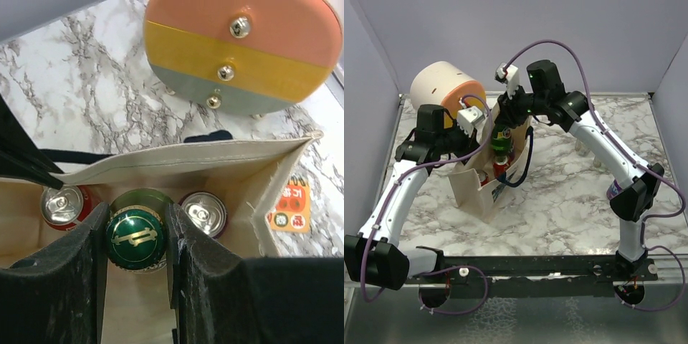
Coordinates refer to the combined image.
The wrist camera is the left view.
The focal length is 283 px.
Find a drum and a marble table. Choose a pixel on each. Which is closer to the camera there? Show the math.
Drum: at (244, 57), depth: about 32.8 cm
Marble table: at (100, 93), depth: about 50.6 cm
Depths: 32.8 < 50.6
Closer to the camera: drum
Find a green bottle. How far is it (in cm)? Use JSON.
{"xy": [136, 238], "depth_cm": 9.7}
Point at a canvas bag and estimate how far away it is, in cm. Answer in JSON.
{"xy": [208, 161], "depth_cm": 23.0}
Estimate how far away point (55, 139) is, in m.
0.488
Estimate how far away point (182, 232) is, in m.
0.103
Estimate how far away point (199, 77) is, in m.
0.395
